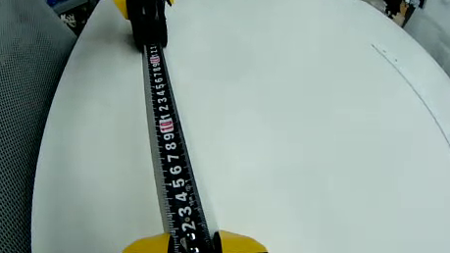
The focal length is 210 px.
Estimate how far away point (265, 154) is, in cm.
16.1
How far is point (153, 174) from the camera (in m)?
0.155
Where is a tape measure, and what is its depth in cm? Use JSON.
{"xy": [178, 197], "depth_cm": 12.8}
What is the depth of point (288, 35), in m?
0.278
